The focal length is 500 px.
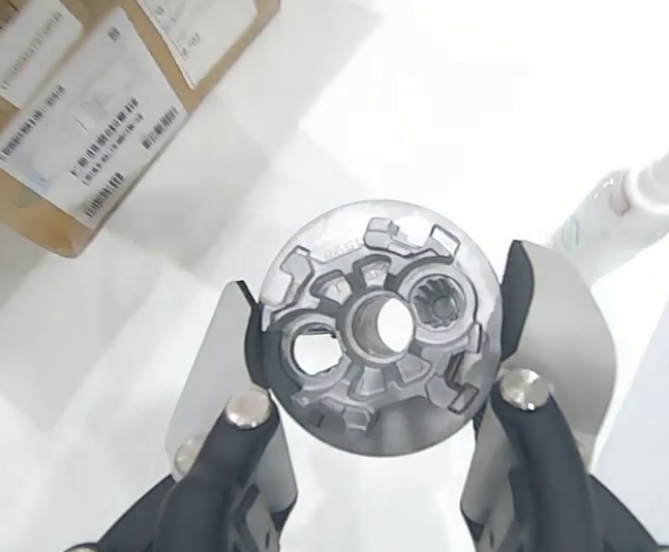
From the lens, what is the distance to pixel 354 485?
11.65 inches

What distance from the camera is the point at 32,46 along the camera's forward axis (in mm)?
243

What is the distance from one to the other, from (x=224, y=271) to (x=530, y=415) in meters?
0.279

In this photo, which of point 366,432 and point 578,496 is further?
point 366,432

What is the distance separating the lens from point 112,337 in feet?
1.099

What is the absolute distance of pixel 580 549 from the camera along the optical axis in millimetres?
63

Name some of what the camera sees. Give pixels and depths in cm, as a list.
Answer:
- bottle (614, 214): 20.6 cm
- box (94, 23): 26.2 cm

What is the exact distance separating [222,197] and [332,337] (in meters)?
0.251

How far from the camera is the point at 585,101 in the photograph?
1.093 feet

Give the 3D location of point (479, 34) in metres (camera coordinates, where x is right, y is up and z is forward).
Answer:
(0.106, 0.177, 0.355)

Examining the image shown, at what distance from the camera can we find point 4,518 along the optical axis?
318 mm

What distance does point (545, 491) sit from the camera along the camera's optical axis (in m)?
0.069

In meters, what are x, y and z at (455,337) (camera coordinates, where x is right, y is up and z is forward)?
(0.026, -0.014, 0.106)

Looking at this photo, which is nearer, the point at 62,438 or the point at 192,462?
the point at 192,462

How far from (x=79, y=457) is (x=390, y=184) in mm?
252

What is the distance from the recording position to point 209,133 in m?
0.360

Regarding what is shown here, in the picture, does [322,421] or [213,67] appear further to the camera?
[213,67]
